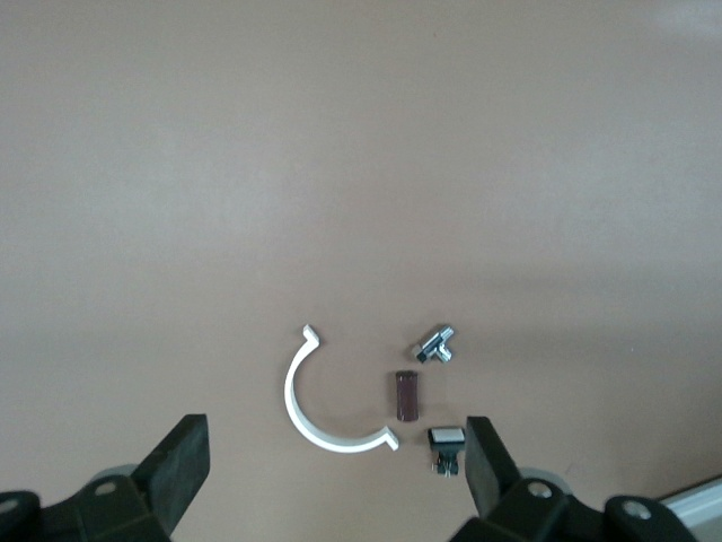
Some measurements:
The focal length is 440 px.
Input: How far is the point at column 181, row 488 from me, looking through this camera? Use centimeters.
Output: 13.0 centimeters
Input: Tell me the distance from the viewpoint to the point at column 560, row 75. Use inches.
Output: 21.6 inches
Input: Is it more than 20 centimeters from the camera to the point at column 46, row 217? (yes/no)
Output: yes
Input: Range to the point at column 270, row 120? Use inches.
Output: 21.7 inches
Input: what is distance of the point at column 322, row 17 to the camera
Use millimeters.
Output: 540 millimeters
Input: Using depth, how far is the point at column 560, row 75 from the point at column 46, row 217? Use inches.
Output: 26.9 inches
